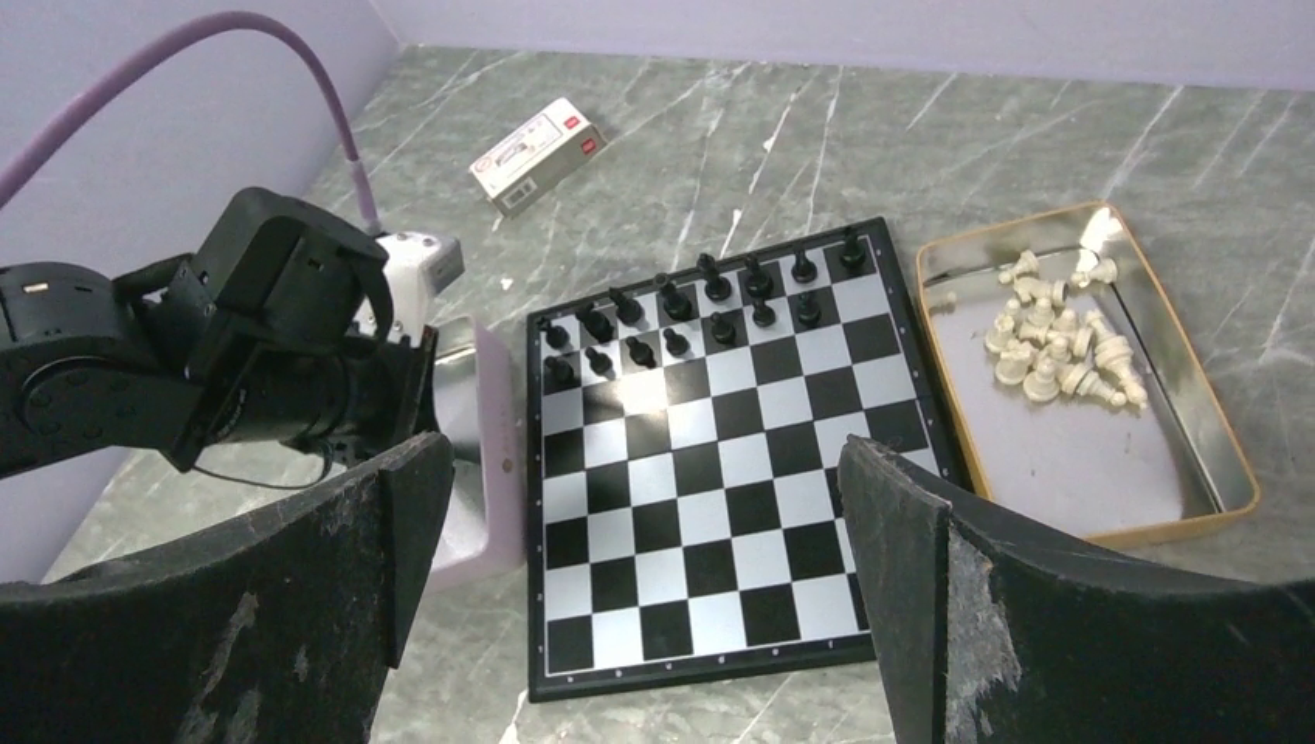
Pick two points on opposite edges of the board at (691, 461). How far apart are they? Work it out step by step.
Real size ~ 27.9 cm
Edges: (528, 483), (948, 429)
Size in the image = sqrt((948 - 528)**2 + (483 - 429)**2) = 423 px
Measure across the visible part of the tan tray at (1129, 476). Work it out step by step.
Real size ~ 19.8 cm
Edges: (1030, 217), (1134, 544)
Size in the image = sqrt((1134 - 1030)**2 + (544 - 217)**2) = 343 px
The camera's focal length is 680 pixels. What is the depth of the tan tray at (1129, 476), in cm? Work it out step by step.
Depth = focal length * real size / size in the image = 680 * 19.8 / 343 = 39.3 cm
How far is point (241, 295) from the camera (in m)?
0.31
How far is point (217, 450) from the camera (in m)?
0.61
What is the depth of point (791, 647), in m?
0.38
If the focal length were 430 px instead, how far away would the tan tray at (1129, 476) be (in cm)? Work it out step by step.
Depth = focal length * real size / size in the image = 430 * 19.8 / 343 = 24.8 cm
